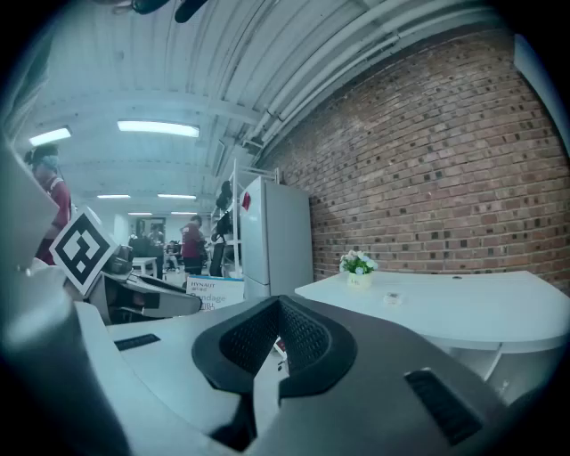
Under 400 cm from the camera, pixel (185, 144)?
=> Yes
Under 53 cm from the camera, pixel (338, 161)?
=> No
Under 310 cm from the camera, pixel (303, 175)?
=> Yes
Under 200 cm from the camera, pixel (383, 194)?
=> Yes
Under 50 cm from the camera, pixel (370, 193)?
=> No
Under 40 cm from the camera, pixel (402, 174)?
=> No
